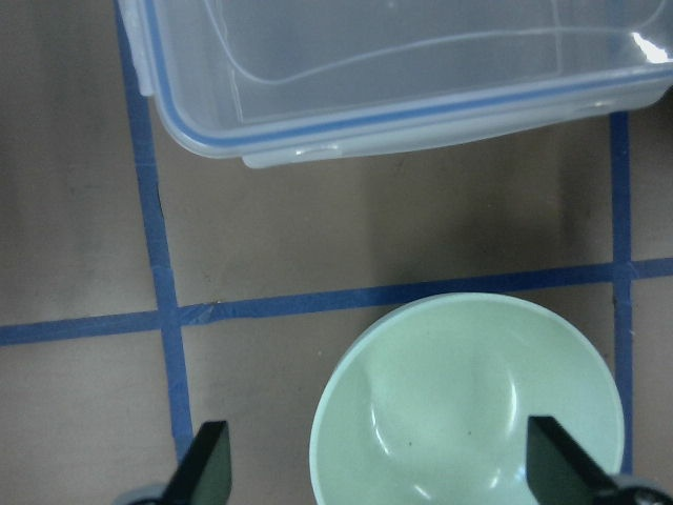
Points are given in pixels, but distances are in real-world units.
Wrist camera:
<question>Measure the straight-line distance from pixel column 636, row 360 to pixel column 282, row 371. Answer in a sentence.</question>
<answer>The straight-line distance between pixel column 636, row 360 and pixel column 282, row 371 is 19.2 cm.</answer>
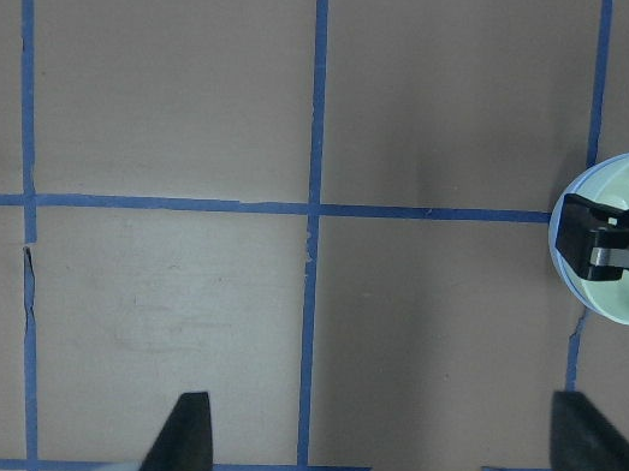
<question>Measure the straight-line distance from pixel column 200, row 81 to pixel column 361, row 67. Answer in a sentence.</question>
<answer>The straight-line distance between pixel column 200, row 81 and pixel column 361, row 67 is 13.5 cm.</answer>
